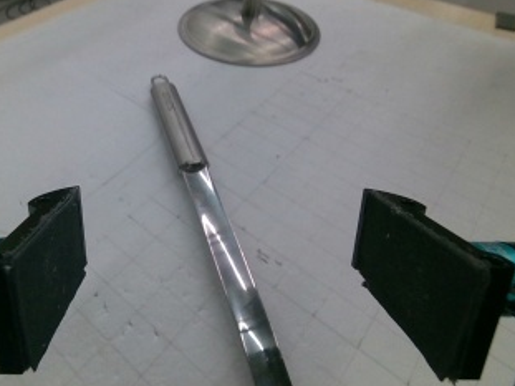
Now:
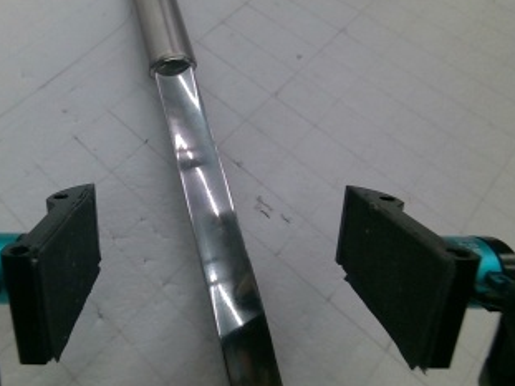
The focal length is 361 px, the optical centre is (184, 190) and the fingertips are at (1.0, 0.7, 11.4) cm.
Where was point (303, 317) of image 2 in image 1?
[305, 343]
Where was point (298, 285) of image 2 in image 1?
[292, 307]
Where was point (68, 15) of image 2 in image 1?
[118, 137]
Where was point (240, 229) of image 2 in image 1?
[250, 273]
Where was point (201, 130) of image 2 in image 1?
[216, 206]
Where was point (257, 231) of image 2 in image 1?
[260, 272]
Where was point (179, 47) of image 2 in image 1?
[197, 154]
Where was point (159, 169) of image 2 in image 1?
[189, 234]
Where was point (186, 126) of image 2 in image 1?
[206, 205]
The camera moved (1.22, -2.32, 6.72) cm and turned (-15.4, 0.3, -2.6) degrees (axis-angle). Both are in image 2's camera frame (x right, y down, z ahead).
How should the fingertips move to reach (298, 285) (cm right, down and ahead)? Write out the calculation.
Same point in image 1: (292, 307)
Lens distortion: small
Corrected for the turn = (292, 307) rotated by (15.4, -0.3, 2.6) degrees = (282, 210)
Parallax in y = 210 - 285 = -75 px
Pixels from centre = 210 - 190 = 20 px
Depth = (focal length * move down - pixels from centre * move ahead) / parallax = (361 * (-2.32) - 20 * 6.72) / (-75) = (-837.52 - 134.4) / (-75) = -971.92 / (-75) = 13.0 cm
Right of the camera = (x - centre x) * depth / focal length = (298 - 184) * 13.0 / 361 = 4.1 cm
Down from the camera = (y - centre y) * depth / focal length = (285 - 190) * 13.0 / 361 = 3.4 cm
Offset = (right, down, depth) - fingertips = (4.1, 3.4, 13.0) - (1.0, 0.7, 11.4) = (3.1, 2.7, 1.6) cm
Between the fingers? no
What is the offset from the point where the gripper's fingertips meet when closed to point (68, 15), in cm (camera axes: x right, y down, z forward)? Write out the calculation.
Same point in image 1: (118, 137)
Lens distortion: small
Corrected for the turn = (118, 137) rotated by (15.4, -0.3, 2.6) degrees = (116, 28)
Parallax in x = 116 - 68 = 48 px
Pixels from centre = 116 - 184 = -68 px
Depth = (focal length * move right - pixels from centre * move ahead) / parallax = (361 * 1.22 - (-68) * 6.72) / 48 = (440.42 - (-456.96)) / 48 = 897.38 / 48 = 18.7 cm
Right of the camera = (x - centre x) * depth / focal length = (68 - 184) * 18.7 / 361 = -6.0 cm
Down from the camera = (y - centre y) * depth / focal length = (15 - 190) * 18.7 / 361 = -9.1 cm
Offset = (right, down, depth) - fingertips = (-6.0, -9.1, 18.7) - (1.0, 0.7, 11.4) = (-7.0, -9.8, 7.3) cm
Between the fingers? no
